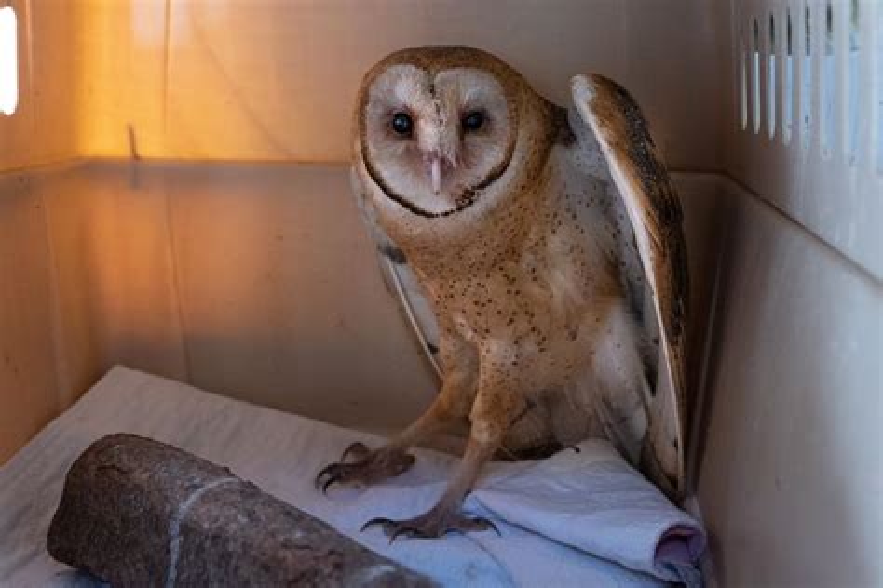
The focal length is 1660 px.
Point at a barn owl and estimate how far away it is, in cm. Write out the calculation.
Pixel: (526, 267)
Opposite edges: (466, 47), (567, 441)
Size in pixels = √((567 − 466)² + (441 − 47)²) = 407 px
Actual size ≈ 25.0 cm
Depth = focal length × actual size / size in pixels = 1660 × 25.0 / 407 = 102.0 cm
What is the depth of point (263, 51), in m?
1.17
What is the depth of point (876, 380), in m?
0.71
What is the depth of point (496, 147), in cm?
99.8
